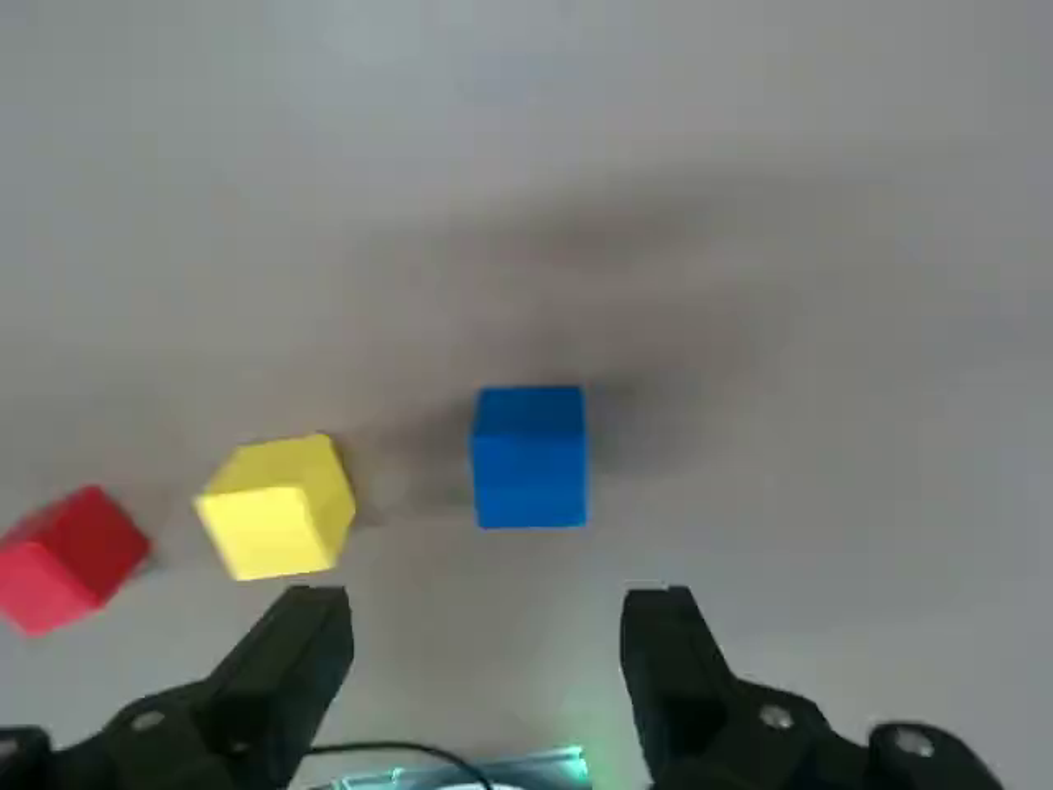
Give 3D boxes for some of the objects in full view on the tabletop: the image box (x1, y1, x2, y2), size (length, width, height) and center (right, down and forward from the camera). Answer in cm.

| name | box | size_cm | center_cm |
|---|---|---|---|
| blue cube | [471, 387, 587, 528] | [4.9, 4.7, 5.1] | [0.2, 2.5, 29.8] |
| yellow cube | [196, 434, 355, 581] | [5.4, 4.9, 5.1] | [-11.8, 5.1, 31.3] |

